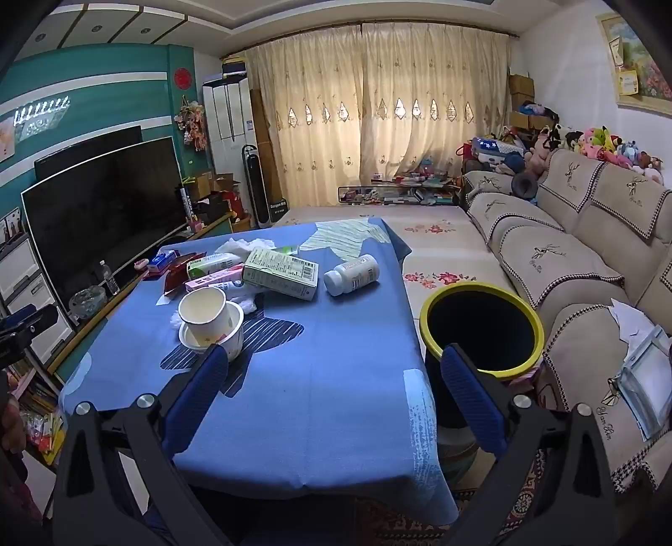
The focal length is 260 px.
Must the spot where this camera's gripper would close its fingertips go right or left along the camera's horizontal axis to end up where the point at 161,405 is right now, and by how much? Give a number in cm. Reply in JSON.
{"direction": "left", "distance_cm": 5.6}

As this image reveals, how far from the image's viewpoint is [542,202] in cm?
149.0

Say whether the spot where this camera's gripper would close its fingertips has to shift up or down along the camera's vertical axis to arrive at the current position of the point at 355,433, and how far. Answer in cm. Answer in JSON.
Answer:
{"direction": "down", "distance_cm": 12.2}

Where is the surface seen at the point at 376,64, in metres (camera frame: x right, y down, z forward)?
(0.463, -2.293, 2.094)

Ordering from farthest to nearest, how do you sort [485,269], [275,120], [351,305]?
[275,120], [485,269], [351,305]

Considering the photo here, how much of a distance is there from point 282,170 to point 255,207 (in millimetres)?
685

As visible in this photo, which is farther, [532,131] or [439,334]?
[532,131]

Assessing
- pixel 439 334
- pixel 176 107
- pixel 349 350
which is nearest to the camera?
pixel 349 350

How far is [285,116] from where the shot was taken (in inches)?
102.61

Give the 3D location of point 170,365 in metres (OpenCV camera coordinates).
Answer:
(-0.243, 0.134, 0.311)

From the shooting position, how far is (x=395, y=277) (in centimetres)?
46.5

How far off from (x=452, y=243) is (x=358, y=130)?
1792mm

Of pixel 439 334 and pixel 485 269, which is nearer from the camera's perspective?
pixel 439 334

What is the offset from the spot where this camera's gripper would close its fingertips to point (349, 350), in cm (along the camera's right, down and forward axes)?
(1.9, 6.0, 19.0)

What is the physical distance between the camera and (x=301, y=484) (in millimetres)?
179

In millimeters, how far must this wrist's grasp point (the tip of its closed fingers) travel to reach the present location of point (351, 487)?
165

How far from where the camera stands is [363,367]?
0.966ft

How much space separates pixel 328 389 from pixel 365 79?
302.4 cm

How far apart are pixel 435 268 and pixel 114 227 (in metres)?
2.22

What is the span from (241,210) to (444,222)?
2.00 meters

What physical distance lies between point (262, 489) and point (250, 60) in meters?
3.62

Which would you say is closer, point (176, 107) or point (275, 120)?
point (176, 107)

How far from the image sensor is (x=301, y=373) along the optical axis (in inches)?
11.64

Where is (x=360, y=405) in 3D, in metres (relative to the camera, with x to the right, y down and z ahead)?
(0.029, 0.140, 0.251)

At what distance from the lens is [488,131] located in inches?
85.33

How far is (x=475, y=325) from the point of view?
49.0 cm

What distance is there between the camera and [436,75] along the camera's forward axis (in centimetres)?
200.3
